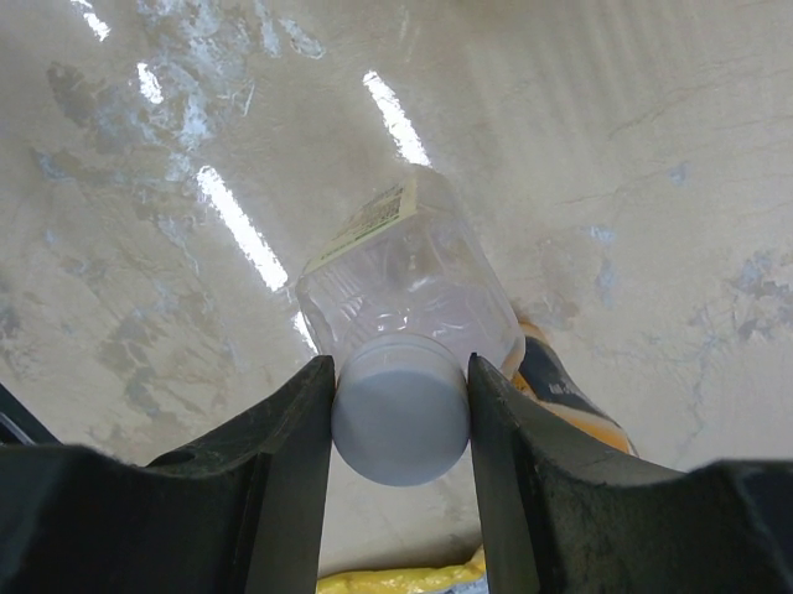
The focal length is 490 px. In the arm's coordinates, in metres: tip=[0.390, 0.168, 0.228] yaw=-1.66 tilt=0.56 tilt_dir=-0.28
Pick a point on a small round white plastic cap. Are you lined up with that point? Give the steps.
Small round white plastic cap: pixel (400, 405)
Spot straight below the gripper: (401, 363)
Gap right in the image: about -0.003 m
Gap up in the image: about -0.003 m
Image right, in the arm's axes = (cos(yaw), sin(yaw)) = (cos(-1.66), sin(-1.66)) = (-0.089, -0.996)
Image up, in the arm's axes = (-sin(yaw), cos(yaw)) = (0.996, -0.089)
Move = gap right * image right + gap up * image up = -0.003 * (-0.089, -0.996) + (-0.003) * (0.996, -0.089) = (-0.003, 0.003) m
Target = tip + move = (0.390, 0.168) + (-0.003, 0.003) = (0.387, 0.171) m
Length of the move = sqrt((-0.003)^2 + 0.003^2) = 0.004 m
Lined up (within 0.02 m)? 0.004 < 0.02, so yes
